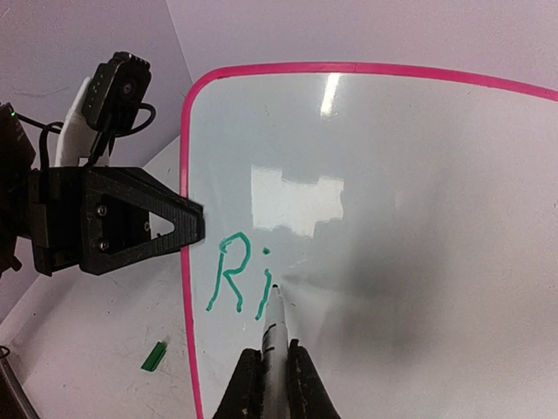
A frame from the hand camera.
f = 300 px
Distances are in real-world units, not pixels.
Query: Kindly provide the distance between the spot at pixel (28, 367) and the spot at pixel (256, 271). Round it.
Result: Around 47 cm.
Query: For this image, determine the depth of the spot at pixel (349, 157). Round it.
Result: Approximately 13 cm.
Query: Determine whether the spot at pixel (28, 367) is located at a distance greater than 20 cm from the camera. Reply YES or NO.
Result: YES
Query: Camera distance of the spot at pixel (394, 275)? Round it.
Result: About 13 cm.
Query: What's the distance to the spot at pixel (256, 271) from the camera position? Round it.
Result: I'd estimate 15 cm.
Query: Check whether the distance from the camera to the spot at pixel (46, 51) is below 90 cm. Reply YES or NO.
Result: YES
